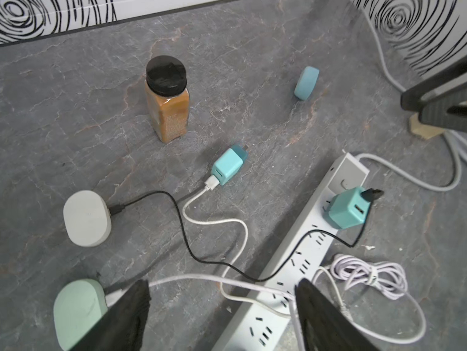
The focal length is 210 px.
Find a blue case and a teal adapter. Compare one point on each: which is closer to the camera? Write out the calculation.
Blue case: pixel (306, 83), depth ≈ 36.1 cm
Teal adapter: pixel (346, 210), depth ≈ 24.0 cm
Depths: 24.0 < 36.1
Closer: teal adapter
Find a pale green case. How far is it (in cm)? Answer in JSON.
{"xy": [78, 311], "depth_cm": 19.9}
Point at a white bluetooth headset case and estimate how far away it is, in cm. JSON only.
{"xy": [87, 218], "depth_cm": 22.7}
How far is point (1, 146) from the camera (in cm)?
26.0
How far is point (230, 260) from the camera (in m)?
0.27
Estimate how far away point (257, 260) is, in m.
0.27
